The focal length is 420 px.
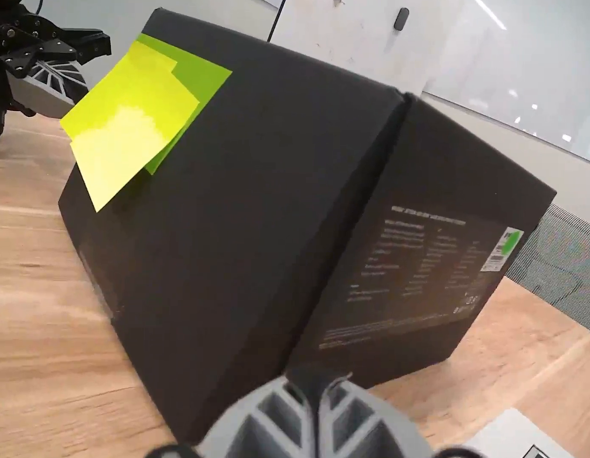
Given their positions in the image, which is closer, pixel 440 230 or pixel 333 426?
pixel 333 426

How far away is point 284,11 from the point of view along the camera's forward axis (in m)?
1.915

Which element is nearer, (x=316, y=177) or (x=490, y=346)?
(x=316, y=177)

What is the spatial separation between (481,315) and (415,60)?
2403mm

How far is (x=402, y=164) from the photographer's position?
147mm

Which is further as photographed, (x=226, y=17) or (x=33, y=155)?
(x=226, y=17)

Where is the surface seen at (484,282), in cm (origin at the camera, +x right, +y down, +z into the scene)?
(13.0, 3.5, 27.2)

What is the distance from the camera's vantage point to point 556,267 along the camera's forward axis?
0.770m

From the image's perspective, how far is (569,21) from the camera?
7.160ft

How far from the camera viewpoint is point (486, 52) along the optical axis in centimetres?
254.5

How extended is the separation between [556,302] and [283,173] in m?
0.810

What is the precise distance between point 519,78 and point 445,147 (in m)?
2.716

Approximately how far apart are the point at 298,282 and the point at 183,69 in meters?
0.144

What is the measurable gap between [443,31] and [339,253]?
2.840 meters

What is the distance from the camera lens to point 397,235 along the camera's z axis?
0.555 feet

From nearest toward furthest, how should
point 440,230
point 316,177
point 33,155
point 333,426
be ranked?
1. point 333,426
2. point 316,177
3. point 440,230
4. point 33,155

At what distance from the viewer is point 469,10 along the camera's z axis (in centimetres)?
264.9

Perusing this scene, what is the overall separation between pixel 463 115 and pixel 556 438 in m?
2.668

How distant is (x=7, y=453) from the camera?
0.124 m

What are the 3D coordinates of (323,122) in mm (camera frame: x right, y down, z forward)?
(10, -38, 148)

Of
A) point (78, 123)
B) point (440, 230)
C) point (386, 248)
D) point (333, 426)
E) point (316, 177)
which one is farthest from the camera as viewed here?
point (78, 123)

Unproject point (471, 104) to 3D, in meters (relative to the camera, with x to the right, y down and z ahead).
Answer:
(1.125, -0.813, 2.593)

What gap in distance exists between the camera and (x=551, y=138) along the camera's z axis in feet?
7.285
